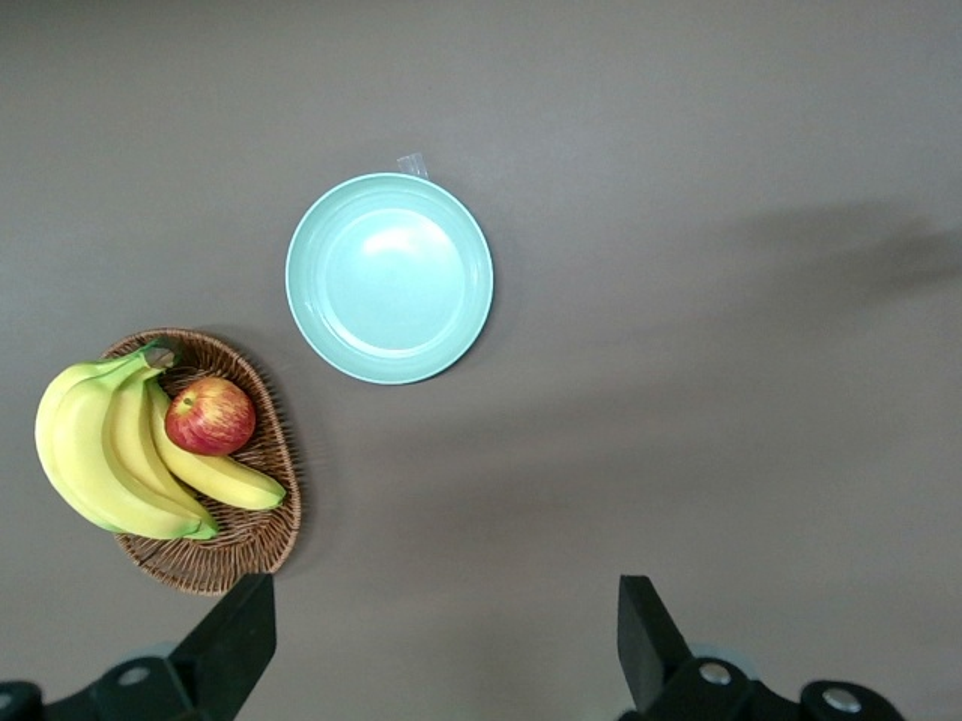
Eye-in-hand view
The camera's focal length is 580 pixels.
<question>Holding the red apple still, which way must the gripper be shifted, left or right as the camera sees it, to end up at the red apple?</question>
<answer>left</answer>
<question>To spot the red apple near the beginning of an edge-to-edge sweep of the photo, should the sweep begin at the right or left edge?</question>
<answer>left</answer>
